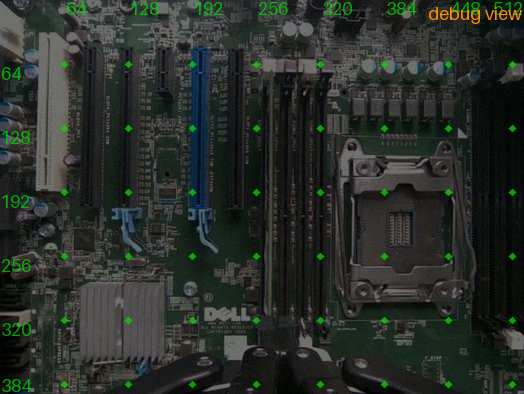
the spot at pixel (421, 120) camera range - 19.7 cm
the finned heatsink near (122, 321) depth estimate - 18.3 cm
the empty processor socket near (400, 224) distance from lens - 19.3 cm
